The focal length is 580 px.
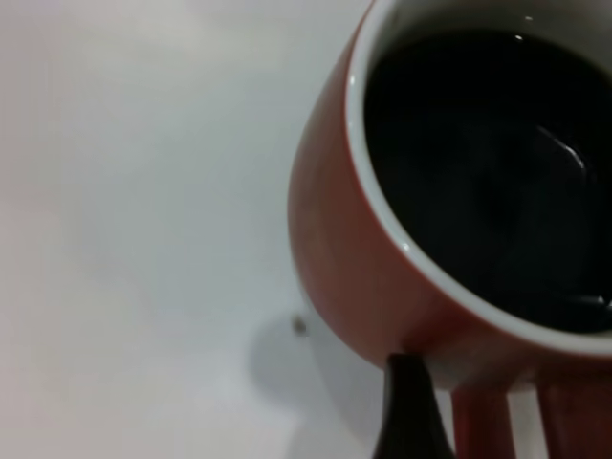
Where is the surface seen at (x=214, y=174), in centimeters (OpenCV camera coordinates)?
(-2.8, -2.0, 19.0)

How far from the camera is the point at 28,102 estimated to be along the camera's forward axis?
0.635 ft

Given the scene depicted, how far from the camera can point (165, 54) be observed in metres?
0.201

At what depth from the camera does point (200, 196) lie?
0.189 metres

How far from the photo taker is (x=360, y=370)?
180mm

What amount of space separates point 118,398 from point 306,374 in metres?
0.056

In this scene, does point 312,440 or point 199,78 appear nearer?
point 312,440

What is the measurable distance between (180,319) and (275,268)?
3.4 centimetres

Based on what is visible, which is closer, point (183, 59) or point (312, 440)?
point (312, 440)

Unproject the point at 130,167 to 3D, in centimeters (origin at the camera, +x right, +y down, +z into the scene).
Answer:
(-5.5, -2.2, 19.0)

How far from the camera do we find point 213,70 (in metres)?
0.200

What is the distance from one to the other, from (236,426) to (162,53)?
126mm

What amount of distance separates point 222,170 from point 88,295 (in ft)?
0.187

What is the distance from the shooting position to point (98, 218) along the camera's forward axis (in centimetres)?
18.5

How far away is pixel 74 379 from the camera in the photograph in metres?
0.174

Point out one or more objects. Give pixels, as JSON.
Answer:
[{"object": "red handle", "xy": [487, 425]}]

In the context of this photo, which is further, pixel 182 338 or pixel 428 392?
pixel 182 338

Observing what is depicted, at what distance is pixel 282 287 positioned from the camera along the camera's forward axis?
0.184 meters
